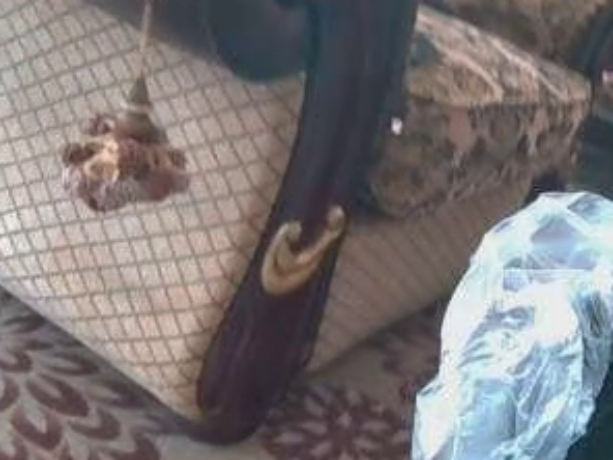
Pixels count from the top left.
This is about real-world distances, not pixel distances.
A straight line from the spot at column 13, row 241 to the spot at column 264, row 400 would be 13.5 inches long.
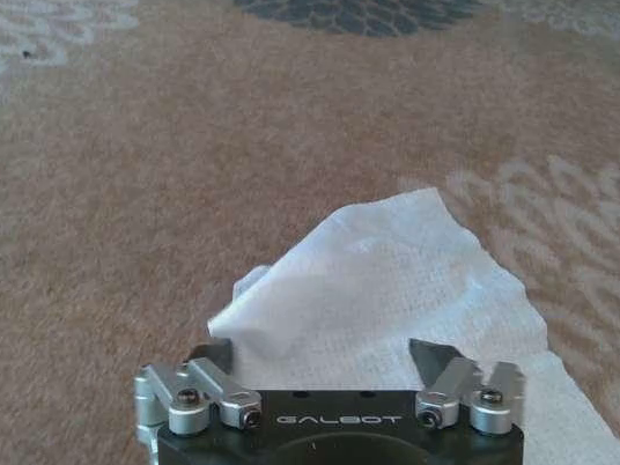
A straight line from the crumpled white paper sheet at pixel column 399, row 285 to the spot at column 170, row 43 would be 13.7 inches long.
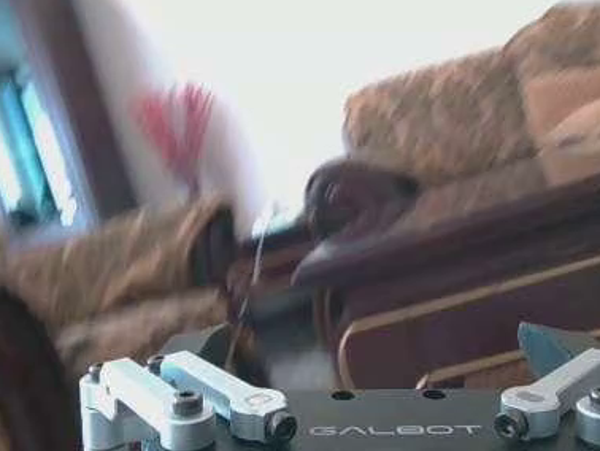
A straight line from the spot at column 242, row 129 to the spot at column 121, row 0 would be 34.9 inches long.
